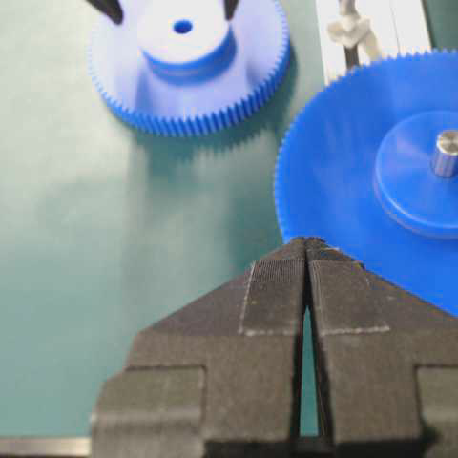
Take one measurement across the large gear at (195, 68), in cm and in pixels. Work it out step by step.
True span ~ 11.5 cm
Edge pixels: (90, 68), (286, 68)
Span in the image = 286 - 90 = 196 px
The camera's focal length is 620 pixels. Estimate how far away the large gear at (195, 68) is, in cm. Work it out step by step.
Distance from the camera = focal length * true span / span in the image = 620 * 11.5 / 196 = 36.4 cm
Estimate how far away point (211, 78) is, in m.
0.348
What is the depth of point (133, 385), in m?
0.081
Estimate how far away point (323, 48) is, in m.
0.359
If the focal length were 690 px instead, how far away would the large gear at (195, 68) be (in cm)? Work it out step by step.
Distance from the camera = focal length * true span / span in the image = 690 * 11.5 / 196 = 40.5 cm
